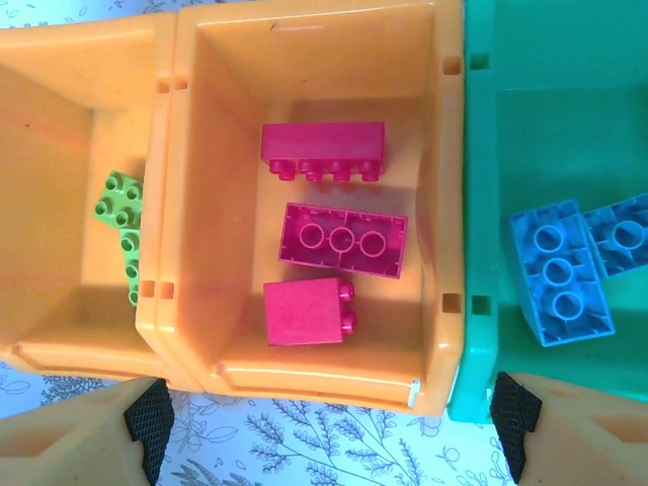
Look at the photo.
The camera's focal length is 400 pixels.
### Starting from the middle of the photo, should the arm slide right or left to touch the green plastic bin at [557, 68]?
right

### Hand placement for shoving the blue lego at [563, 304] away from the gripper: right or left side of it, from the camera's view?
left

